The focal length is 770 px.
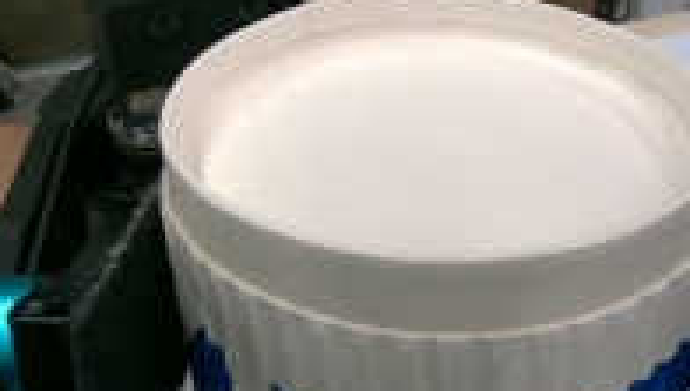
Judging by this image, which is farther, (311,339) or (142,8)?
(142,8)

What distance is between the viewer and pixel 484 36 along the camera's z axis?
0.329ft

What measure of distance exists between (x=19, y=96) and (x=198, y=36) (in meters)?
2.08

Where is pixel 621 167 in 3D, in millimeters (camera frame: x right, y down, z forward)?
(29, -3, 79)

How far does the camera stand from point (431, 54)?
0.10 meters

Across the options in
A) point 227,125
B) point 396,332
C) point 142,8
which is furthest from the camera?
point 142,8

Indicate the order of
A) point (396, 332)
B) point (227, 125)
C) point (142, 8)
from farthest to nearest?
point (142, 8), point (227, 125), point (396, 332)

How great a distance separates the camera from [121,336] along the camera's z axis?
0.08 m

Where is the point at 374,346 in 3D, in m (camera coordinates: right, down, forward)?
(0.003, 0.013, 0.065)

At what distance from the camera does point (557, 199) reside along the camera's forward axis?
7.5 centimetres

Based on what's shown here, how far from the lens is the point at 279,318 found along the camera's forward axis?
0.07 m

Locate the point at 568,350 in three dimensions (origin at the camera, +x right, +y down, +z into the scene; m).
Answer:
(0.020, 0.014, 0.066)

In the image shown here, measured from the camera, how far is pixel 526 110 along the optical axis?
8.7 centimetres

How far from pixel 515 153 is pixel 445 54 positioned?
0.02m

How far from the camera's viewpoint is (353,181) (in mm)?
77

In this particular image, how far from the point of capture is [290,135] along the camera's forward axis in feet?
0.28

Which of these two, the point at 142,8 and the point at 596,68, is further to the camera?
the point at 142,8

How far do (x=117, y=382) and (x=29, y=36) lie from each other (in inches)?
83.31

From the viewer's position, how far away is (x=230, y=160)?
81 millimetres

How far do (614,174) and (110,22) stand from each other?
0.11 m

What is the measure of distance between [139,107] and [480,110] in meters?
0.11

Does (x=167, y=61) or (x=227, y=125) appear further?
(x=167, y=61)
